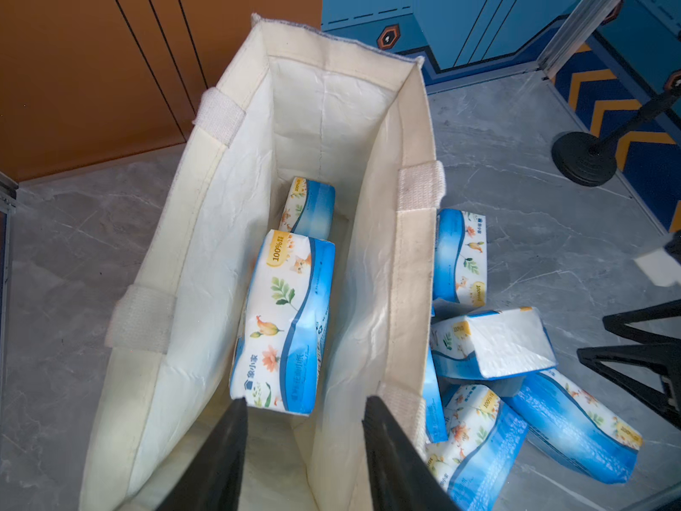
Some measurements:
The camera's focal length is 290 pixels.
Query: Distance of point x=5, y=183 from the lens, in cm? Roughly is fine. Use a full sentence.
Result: The distance from the camera to point x=5, y=183 is 45 cm.
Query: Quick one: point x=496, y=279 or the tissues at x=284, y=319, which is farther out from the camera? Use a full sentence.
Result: Looking at the tissues at x=284, y=319 and point x=496, y=279, the one further back is point x=496, y=279.
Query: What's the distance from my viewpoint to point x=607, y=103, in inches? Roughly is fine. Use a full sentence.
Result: Looking through the camera, point x=607, y=103 is about 27 in away.
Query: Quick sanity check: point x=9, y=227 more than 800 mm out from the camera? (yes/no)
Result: No
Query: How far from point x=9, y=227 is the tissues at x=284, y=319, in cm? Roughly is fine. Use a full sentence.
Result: A straight line from the tissues at x=284, y=319 to point x=9, y=227 would be 56 cm long.
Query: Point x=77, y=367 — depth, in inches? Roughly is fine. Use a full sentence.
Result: Seen from the camera, point x=77, y=367 lies at a depth of 15 in.
